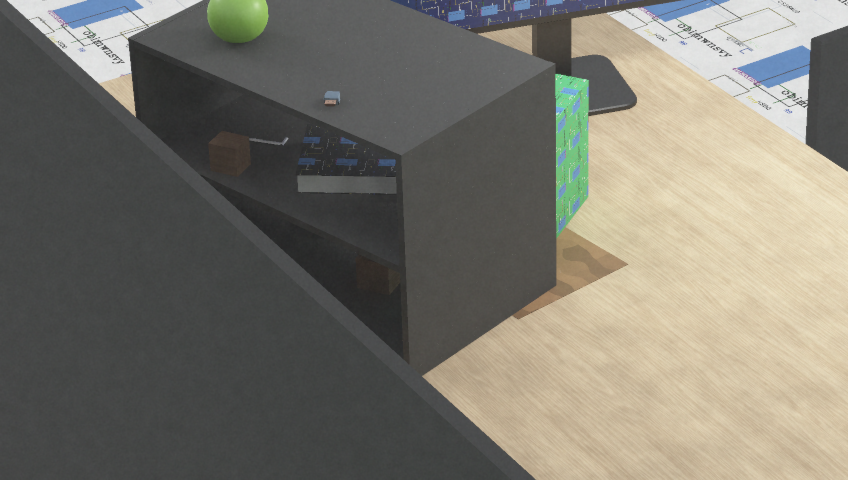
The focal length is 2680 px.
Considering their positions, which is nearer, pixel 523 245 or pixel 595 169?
pixel 523 245

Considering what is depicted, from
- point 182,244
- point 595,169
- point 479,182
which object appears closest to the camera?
point 182,244

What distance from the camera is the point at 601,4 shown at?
4.070 metres

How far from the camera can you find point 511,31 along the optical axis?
4.311 m

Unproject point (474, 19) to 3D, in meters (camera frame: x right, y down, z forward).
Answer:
(0.076, -0.330, 4.022)

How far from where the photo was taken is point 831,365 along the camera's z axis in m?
3.503

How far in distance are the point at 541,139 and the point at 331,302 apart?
736mm

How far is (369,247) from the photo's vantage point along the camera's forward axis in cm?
344.5

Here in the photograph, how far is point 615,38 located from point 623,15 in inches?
75.32

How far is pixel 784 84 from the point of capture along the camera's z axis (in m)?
5.881

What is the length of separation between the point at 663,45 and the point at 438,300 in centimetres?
267.4

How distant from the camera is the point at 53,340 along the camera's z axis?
12.140 ft

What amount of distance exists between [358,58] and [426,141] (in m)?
0.236

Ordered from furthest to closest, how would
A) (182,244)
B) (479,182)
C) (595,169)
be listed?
(595,169) > (479,182) > (182,244)

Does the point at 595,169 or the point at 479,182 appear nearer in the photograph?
the point at 479,182

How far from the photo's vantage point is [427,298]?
345.7cm

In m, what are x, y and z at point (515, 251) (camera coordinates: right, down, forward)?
(0.122, 0.015, 3.575)

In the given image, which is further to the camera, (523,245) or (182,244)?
(523,245)

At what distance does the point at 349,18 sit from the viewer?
3621 millimetres

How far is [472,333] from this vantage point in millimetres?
3564

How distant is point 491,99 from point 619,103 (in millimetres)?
696

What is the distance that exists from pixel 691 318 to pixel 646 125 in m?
0.521

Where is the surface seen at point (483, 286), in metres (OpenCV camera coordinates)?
(0.079, 0.061, 3.546)
